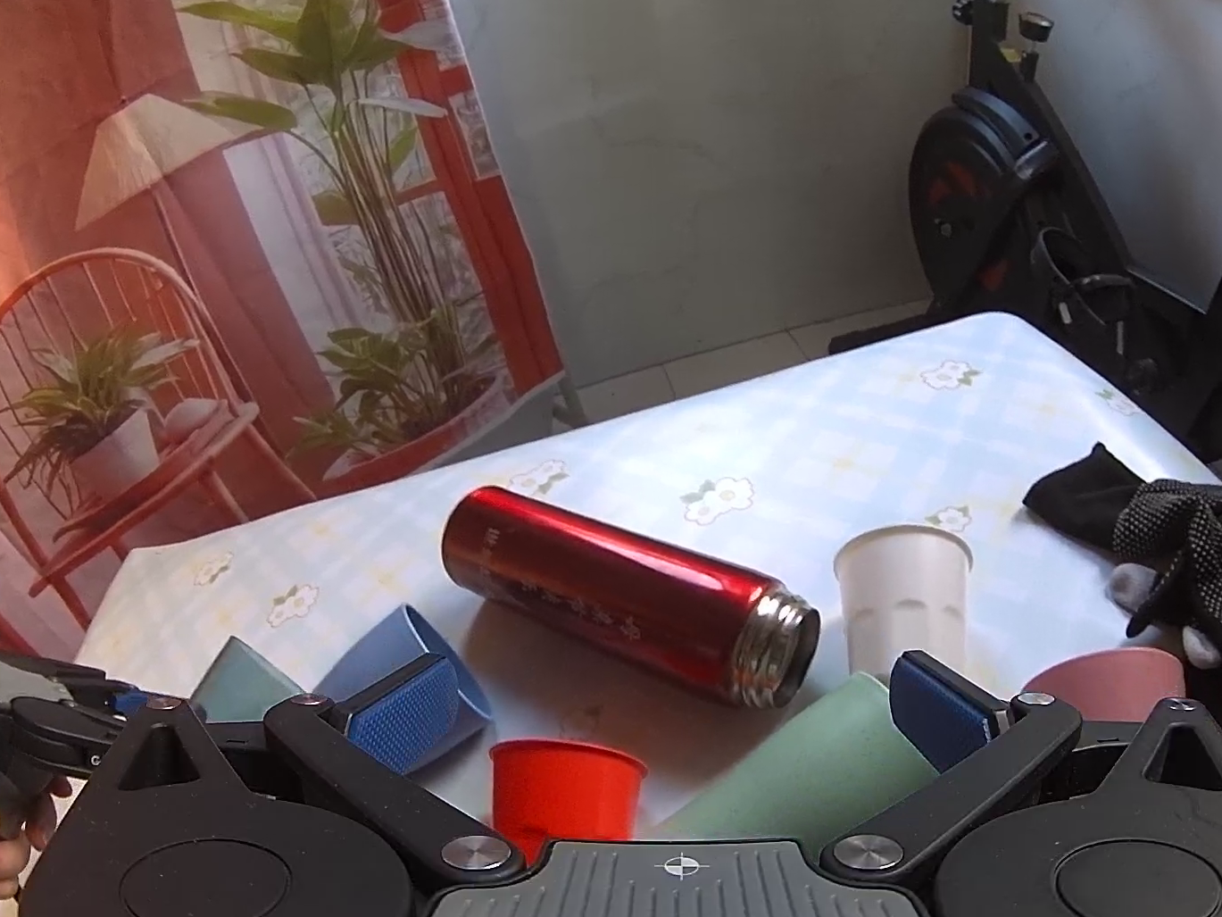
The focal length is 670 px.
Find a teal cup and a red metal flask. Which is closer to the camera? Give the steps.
Teal cup: pixel (835, 765), depth ≈ 20.2 cm
Red metal flask: pixel (721, 628), depth ≈ 27.1 cm
Compare the depths: 20.2 < 27.1
Closer to the camera: teal cup
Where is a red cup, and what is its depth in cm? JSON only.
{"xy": [552, 789], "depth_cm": 22.7}
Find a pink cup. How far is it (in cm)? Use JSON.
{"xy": [1118, 685], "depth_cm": 19.4}
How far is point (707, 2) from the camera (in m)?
1.020
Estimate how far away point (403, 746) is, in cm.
10.4
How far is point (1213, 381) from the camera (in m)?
0.655
